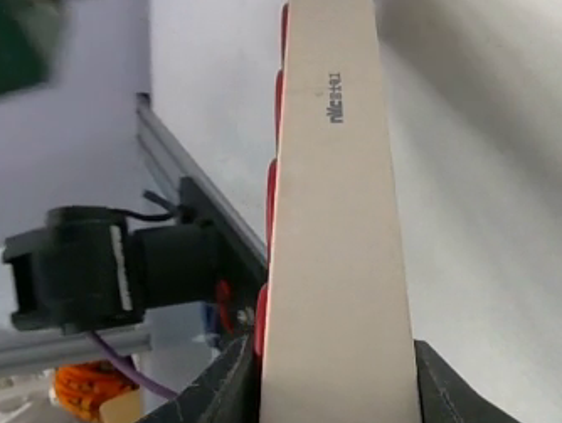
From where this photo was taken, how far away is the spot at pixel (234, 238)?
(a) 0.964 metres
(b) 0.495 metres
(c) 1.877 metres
(b)
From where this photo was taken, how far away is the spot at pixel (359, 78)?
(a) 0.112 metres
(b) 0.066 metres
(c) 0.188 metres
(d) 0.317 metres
(c)
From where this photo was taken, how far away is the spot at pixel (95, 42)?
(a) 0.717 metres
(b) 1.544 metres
(a)
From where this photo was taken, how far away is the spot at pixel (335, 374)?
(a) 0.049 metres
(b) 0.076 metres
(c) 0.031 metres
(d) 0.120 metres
(d)
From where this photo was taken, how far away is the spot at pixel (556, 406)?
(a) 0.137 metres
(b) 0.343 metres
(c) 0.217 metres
(c)
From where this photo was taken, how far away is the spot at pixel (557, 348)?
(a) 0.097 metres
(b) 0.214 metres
(b)
